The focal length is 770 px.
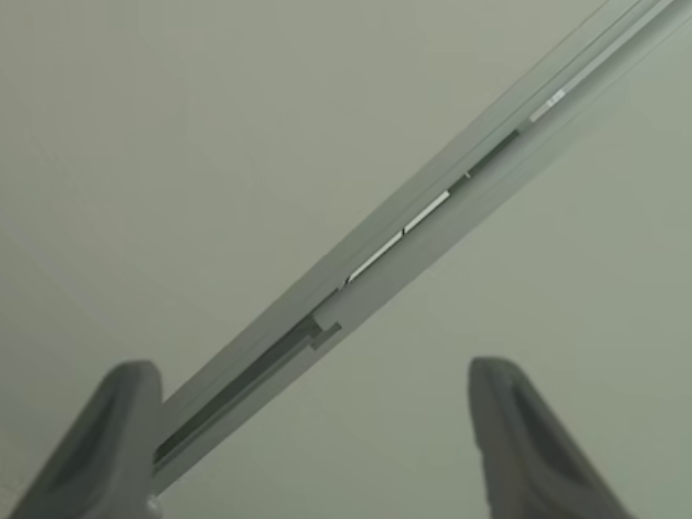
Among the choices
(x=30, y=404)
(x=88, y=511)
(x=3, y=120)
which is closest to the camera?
(x=88, y=511)

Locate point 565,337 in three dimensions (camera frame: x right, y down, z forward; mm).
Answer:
(205, 74, 730)

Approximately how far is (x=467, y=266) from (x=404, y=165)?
0.363 ft

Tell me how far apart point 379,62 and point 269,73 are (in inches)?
3.52

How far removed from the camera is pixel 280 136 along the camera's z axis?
2.143ft

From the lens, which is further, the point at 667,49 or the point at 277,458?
the point at 277,458

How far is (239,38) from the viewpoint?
62.9 centimetres

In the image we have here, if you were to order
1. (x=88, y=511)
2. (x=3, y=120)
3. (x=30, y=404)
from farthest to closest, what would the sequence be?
(x=30, y=404), (x=3, y=120), (x=88, y=511)

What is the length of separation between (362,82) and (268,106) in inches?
3.12

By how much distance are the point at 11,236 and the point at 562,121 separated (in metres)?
0.48

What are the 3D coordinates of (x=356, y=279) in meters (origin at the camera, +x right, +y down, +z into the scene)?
(0.008, 0.018, 0.702)

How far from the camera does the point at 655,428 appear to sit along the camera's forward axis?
2.490 ft

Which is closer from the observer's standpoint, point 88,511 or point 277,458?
point 88,511

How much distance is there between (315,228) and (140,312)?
0.560 ft

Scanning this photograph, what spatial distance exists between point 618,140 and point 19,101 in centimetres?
50.2

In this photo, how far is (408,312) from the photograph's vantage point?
714 mm

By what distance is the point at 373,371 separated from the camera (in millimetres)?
725

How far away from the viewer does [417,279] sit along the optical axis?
2.318ft

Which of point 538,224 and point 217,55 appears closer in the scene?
point 217,55

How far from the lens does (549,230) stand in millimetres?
705

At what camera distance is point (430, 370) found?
72.9cm

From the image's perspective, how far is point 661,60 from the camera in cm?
66.6

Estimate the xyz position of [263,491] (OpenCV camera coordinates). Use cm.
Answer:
(-8.2, 22.9, 74.7)
